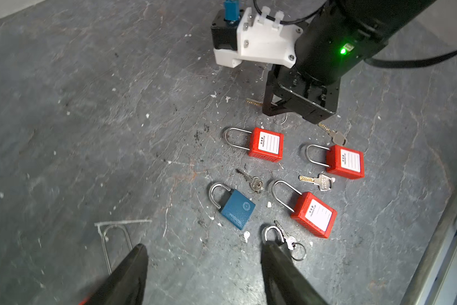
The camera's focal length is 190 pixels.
To drag a cursor across this photo from the lock seen at 237,210 to the silver key seen at 323,181, which way would you move the mouse, left or right?
Answer: Right
If a robot mixed up left and right and fetched what it thought was the right one of the red padlock seen at 344,159 and the lock seen at 237,210 in this image, which would it bring, the lock seen at 237,210 or the red padlock seen at 344,159?
Answer: The lock
Which half of the picture would contain the red padlock seen at 344,159, right or left, after a flip that keeps the top and bottom edges where they are?
Answer: Left
